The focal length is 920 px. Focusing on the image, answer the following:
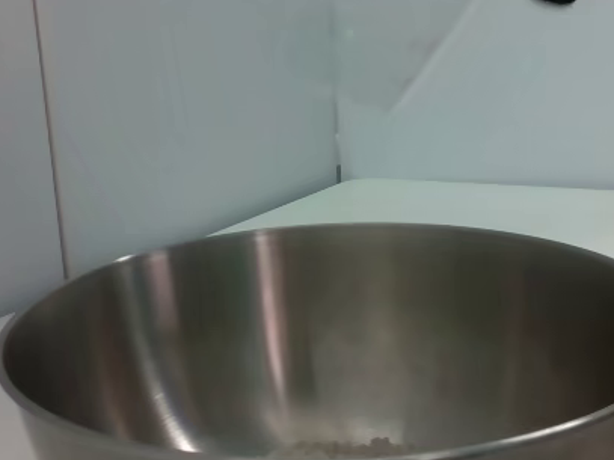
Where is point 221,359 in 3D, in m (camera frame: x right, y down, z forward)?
(-0.037, 0.056, 0.396)

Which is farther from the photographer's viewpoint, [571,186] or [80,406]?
[571,186]

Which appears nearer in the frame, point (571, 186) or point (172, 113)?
point (172, 113)

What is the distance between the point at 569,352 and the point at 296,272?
0.122 m

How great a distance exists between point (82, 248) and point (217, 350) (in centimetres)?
31.2

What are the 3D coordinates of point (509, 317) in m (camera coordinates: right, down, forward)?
(0.081, 0.035, 0.379)

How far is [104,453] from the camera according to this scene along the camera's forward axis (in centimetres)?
22.8

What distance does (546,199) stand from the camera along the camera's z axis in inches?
33.45

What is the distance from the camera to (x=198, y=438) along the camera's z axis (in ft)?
1.252

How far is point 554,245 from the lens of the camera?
0.369m

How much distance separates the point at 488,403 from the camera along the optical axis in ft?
1.236

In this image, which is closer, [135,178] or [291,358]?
[291,358]

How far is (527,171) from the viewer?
0.914 meters

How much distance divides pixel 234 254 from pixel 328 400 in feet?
0.249

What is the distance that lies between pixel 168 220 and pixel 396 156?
31.2 cm

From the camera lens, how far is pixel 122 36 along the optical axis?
2.305 feet

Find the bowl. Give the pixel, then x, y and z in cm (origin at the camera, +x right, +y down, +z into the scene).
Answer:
(347, 397), at (1.8, 7.3, 40.5)

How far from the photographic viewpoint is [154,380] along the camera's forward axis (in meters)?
0.373
